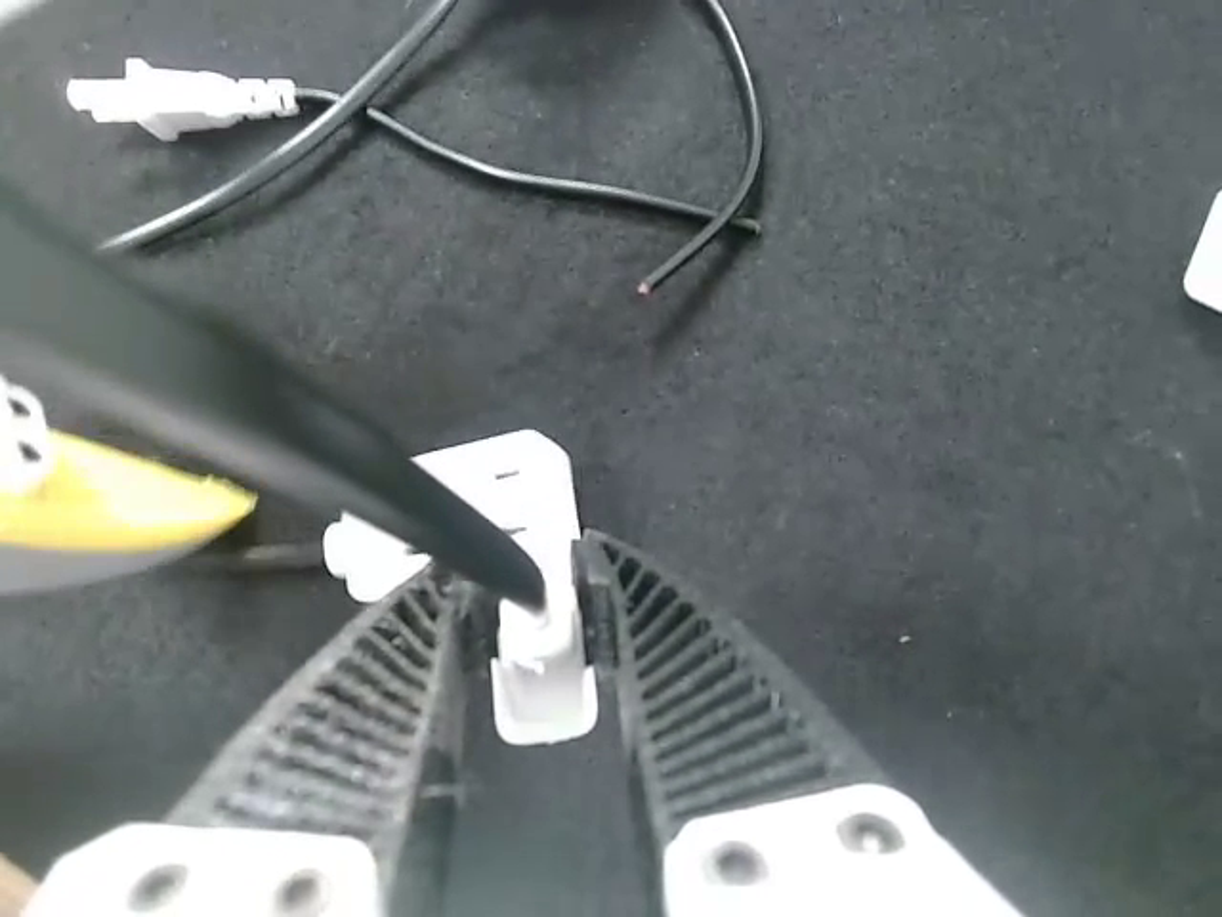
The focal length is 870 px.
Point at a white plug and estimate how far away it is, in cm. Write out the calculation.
Location: (172, 104)
Opposite edges: (176, 138), (186, 72)
Apparent span = √((186 - 176)² + (138 - 72)²) = 67 px
True span ≈ 1.8 cm
Depth = focal length · true span / apparent span = 870 · 1.8 / 67 = 23.4 cm
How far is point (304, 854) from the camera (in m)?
0.07
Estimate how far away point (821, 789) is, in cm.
8.3
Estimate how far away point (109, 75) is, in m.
0.24
